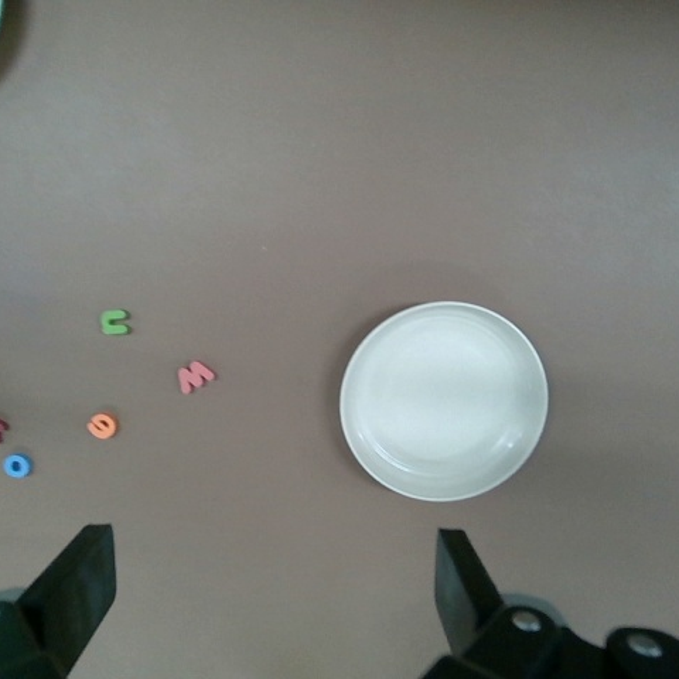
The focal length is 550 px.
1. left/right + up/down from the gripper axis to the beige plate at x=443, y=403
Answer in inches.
right 5.5 inches and down 1.8 inches
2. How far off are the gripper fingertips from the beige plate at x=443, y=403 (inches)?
about 15.9 inches
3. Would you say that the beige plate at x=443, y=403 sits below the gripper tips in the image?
no
